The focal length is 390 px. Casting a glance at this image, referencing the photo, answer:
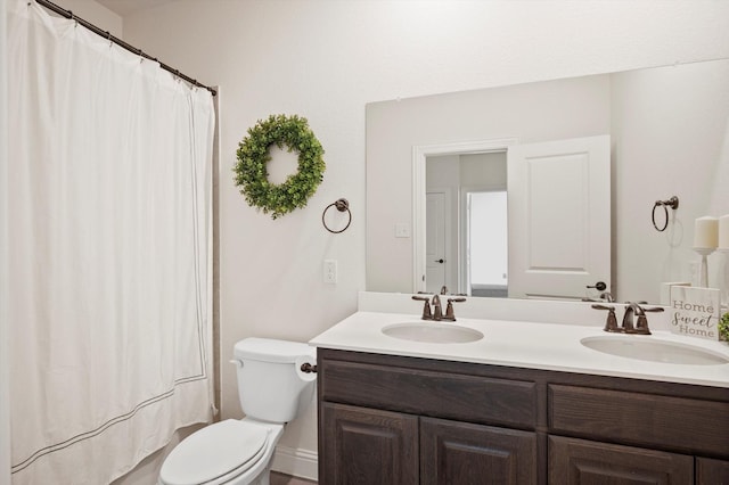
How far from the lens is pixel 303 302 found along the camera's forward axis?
2.13m

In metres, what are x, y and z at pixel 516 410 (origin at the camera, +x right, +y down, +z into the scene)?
(0.48, 0.53, 1.23)

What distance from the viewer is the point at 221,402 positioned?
7.62ft

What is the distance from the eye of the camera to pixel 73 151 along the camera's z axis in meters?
1.51

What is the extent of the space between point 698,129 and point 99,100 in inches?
94.6

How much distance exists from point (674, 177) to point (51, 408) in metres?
2.54

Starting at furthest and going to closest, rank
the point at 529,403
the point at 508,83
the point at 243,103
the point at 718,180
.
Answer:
the point at 243,103 → the point at 508,83 → the point at 718,180 → the point at 529,403

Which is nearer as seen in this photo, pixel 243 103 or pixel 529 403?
pixel 529 403

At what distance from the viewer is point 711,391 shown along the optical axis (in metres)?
1.07

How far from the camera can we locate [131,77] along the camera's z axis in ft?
5.73

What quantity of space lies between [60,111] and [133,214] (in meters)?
0.48

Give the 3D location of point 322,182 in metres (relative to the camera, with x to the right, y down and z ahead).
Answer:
(-0.22, -0.32, 2.08)

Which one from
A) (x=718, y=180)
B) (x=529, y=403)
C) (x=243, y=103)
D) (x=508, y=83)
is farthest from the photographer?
(x=243, y=103)

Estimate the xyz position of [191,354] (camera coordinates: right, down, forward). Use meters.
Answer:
(-0.91, 0.59, 2.05)

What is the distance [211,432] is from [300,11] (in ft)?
7.05

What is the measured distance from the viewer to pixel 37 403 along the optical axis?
138cm

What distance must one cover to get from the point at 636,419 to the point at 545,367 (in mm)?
272

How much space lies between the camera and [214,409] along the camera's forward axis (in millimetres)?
2230

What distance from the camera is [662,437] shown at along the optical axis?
110 centimetres

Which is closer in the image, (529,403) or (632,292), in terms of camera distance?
(529,403)

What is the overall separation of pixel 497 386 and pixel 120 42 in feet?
6.60

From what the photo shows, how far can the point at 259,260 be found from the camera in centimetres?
223
